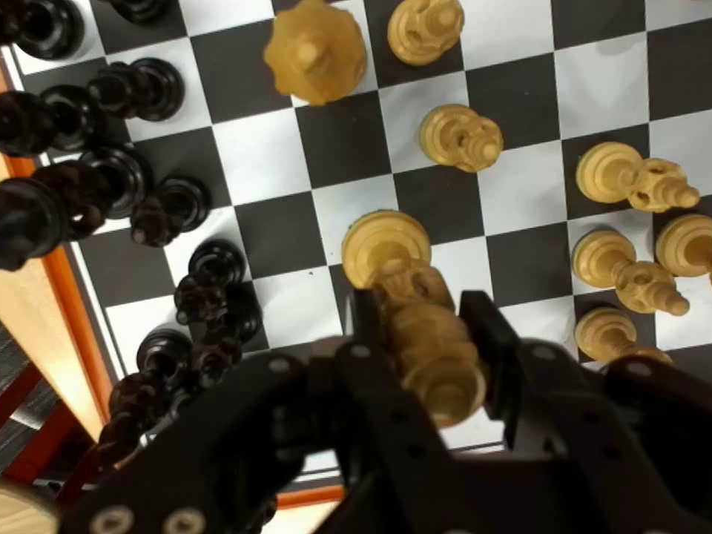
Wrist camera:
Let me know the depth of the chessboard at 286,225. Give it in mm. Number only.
269
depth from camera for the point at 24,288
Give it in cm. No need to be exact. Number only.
30
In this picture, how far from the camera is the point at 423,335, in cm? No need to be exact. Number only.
15
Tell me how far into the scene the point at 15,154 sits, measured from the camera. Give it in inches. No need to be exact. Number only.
8
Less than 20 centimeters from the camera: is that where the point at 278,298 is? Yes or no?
no
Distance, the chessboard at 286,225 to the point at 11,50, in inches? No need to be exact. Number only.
6
